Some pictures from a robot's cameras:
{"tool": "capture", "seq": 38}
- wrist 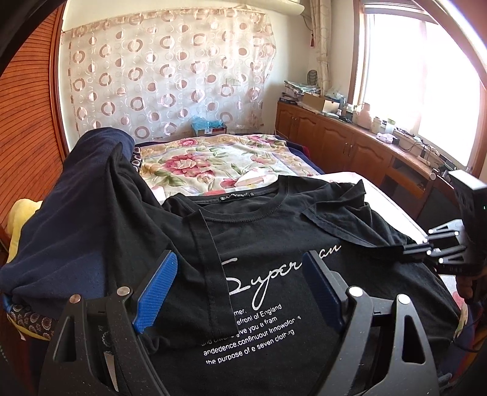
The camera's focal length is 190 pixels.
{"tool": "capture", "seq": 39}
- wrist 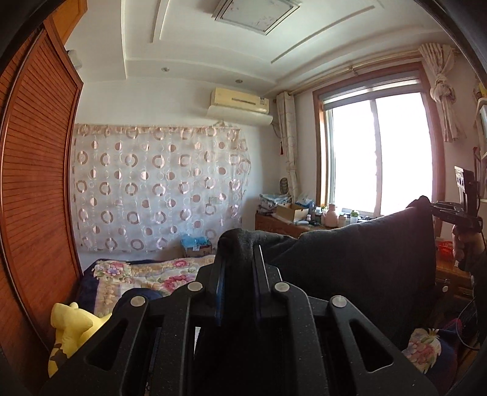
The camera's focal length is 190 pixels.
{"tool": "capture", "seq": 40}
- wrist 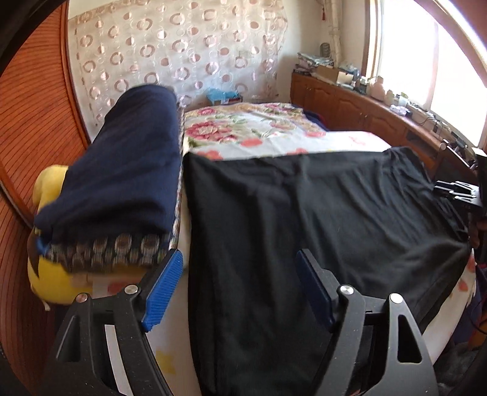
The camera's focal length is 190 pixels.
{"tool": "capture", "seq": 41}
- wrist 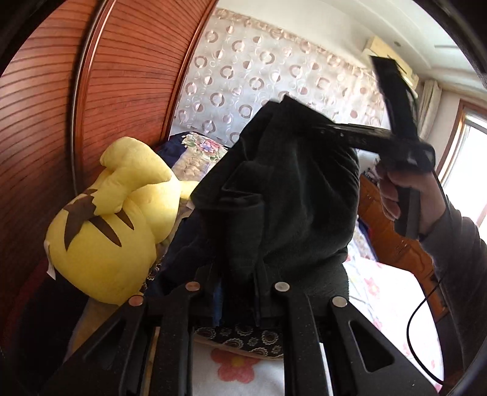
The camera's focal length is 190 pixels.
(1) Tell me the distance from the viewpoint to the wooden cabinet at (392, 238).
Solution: 124.6 cm
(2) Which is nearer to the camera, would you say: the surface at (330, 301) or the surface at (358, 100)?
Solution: the surface at (330, 301)
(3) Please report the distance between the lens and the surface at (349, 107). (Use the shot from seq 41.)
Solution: 155.5 cm
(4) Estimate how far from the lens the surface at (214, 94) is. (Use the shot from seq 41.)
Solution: 167.1 cm
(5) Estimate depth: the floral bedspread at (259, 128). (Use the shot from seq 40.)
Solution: 100.0 cm
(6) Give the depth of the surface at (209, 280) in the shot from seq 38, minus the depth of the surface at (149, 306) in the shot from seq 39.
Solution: 12.3 cm
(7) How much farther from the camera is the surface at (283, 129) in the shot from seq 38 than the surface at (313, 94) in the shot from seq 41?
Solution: 46.9 cm
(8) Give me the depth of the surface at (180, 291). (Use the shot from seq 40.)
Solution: 15.8 cm
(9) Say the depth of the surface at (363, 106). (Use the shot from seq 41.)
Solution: 151.4 cm
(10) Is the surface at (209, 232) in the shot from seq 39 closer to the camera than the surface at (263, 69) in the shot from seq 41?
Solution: no
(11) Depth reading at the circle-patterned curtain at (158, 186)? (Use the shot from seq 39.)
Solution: 194.5 cm
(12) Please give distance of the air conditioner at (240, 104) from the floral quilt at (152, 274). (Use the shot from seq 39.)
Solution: 209.3 cm
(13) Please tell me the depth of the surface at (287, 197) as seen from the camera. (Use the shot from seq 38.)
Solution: 31.6 cm
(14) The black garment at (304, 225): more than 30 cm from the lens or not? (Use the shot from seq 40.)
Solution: no
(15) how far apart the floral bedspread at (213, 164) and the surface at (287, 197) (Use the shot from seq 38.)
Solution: 72.7 cm
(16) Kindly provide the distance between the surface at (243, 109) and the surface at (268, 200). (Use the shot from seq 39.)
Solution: 116.9 cm
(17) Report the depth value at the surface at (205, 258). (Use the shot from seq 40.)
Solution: 16.7 cm
